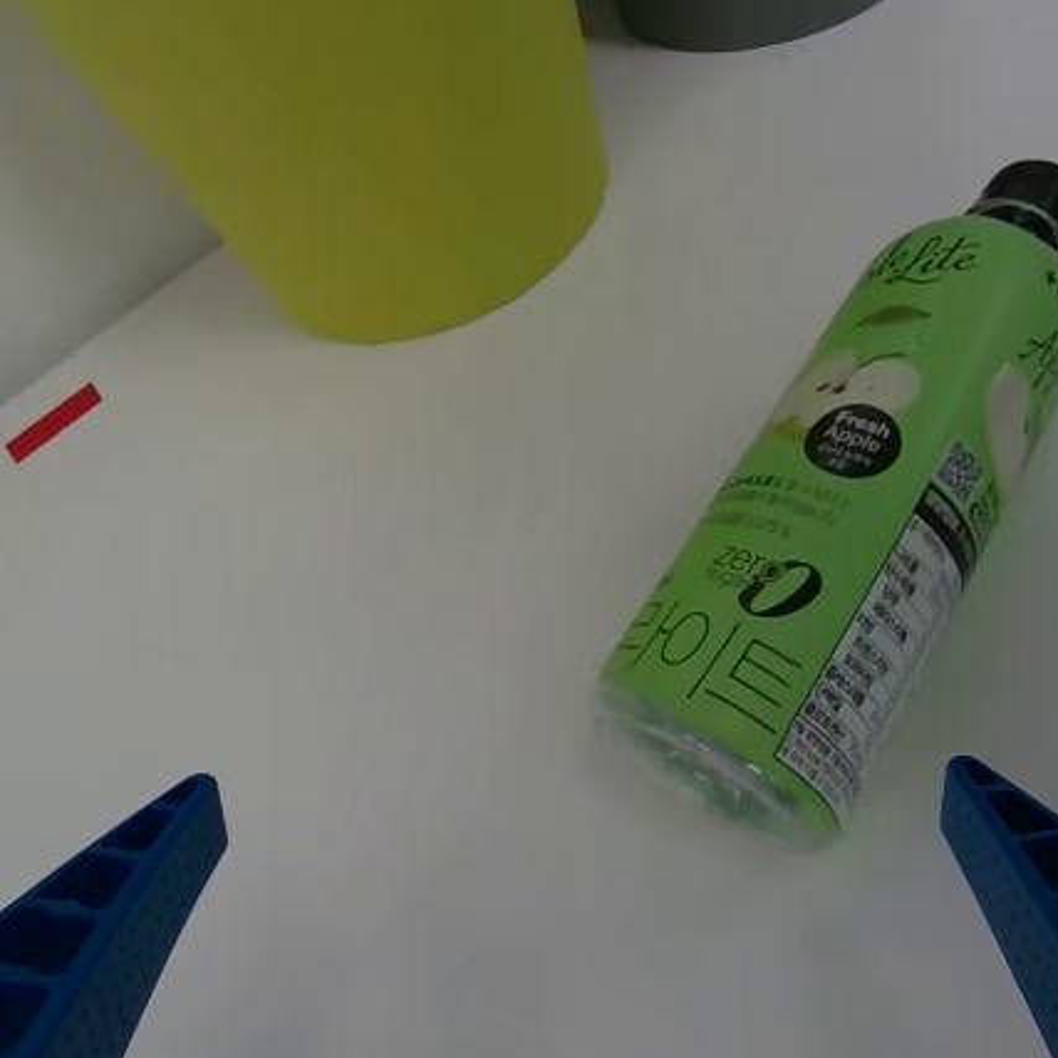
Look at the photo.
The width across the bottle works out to 6 cm.
